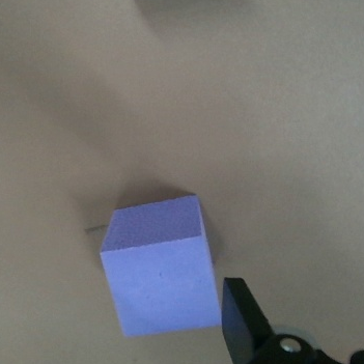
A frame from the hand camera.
1. Figure out whether the purple block at 159,266 lies left or right of the hand.
right
2. how far do I still have to push forward to be even with the purple block at 159,266
Give it in mm. Digits only.
58
